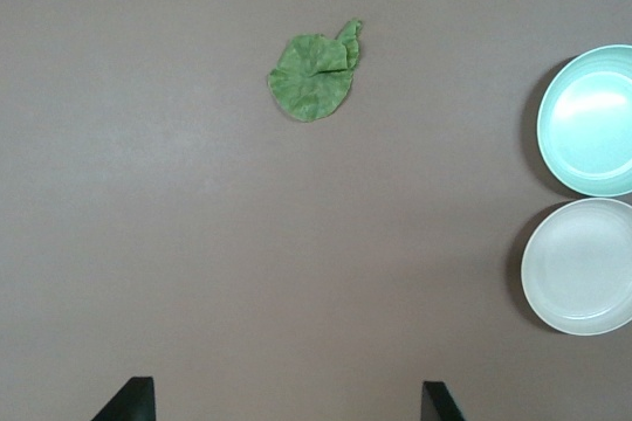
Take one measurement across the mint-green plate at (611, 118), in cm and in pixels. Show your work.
Real size ≈ 19.7 cm
Opposite edges: (612, 46), (612, 195)
Size in pixels = 195 − 46 = 149 px
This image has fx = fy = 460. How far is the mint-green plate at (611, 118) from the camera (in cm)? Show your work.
Distance from the camera = focal length × real size / size in pixels = 460 × 19.7 / 149 = 60.8 cm
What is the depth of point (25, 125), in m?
0.630
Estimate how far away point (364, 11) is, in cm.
60.5
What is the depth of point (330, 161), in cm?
63.5
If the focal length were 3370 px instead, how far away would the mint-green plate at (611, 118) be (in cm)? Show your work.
Distance from the camera = focal length × real size / size in pixels = 3370 × 19.7 / 149 = 445.6 cm
